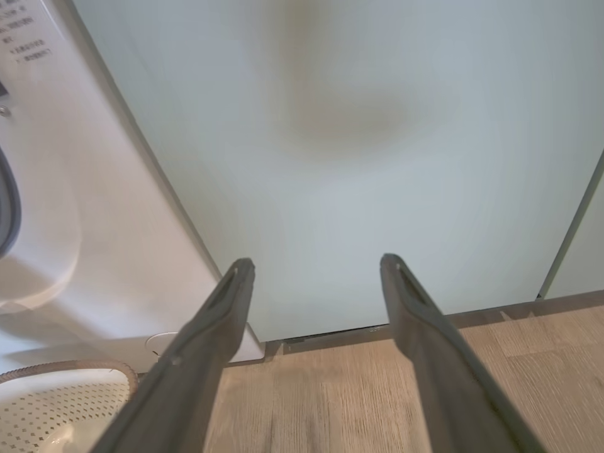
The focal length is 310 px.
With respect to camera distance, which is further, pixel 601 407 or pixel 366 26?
pixel 601 407

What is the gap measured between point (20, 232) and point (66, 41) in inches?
9.56

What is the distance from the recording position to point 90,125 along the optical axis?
0.251 meters

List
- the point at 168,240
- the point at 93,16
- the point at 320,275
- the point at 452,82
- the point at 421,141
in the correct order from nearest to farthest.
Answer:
the point at 93,16 < the point at 452,82 < the point at 421,141 < the point at 168,240 < the point at 320,275

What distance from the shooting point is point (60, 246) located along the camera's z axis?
1.170 ft

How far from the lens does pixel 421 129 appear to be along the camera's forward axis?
10.22 inches

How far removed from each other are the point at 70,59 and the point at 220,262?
22.1cm

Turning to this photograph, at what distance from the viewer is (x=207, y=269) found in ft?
1.196

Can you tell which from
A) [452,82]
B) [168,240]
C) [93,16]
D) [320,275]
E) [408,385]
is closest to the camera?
[93,16]

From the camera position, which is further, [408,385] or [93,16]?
[408,385]

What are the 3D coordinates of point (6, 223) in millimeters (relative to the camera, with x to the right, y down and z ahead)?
(-318, -4, 336)

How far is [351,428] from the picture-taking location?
0.433m

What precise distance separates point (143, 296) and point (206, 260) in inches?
4.25

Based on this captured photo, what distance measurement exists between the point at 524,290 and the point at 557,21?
1.116 ft

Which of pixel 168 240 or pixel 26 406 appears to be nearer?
pixel 168 240

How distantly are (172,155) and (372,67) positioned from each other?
0.585ft

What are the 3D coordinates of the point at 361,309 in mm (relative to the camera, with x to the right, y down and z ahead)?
(83, 116, 427)

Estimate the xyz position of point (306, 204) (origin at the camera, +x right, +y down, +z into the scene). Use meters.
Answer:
(0.004, -0.022, 0.307)

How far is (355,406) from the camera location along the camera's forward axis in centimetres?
45.3

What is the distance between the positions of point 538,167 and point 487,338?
0.326m

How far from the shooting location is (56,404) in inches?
18.85

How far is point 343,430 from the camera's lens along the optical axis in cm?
43.2

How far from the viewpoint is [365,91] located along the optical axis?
0.240 meters
